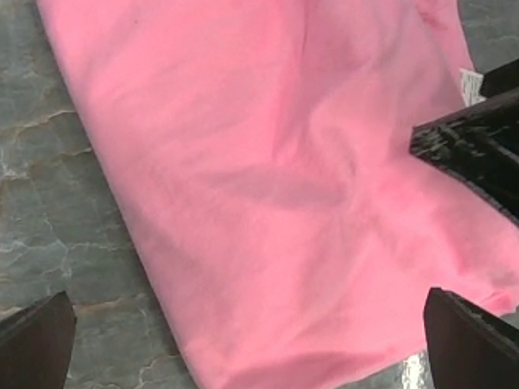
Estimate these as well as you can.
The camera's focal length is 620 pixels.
depth at the pink fabric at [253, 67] - 302 millimetres.
